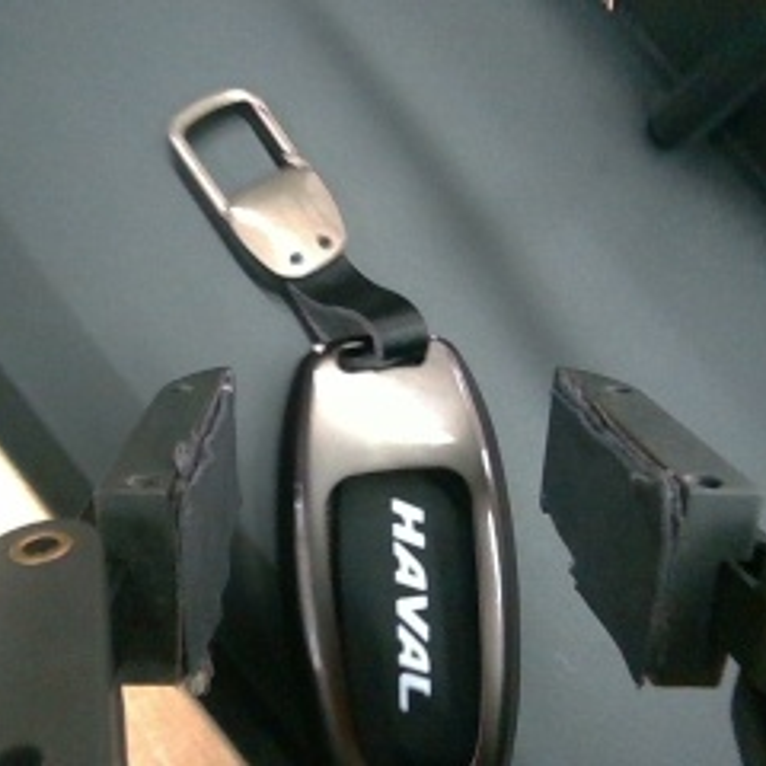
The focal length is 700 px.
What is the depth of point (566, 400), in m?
0.09
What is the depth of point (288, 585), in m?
0.10
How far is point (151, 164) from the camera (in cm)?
14.5
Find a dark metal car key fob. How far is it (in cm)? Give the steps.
Position in the image: (403, 528)
Endpoints: (294, 445), (476, 397)
Size in the image = √((476 − 294)² + (445 − 397)²) = 188 px
Actual size ≈ 2.9 cm
Depth = focal length × actual size / size in the image = 700 × 2.9 / 188 = 10.8 cm
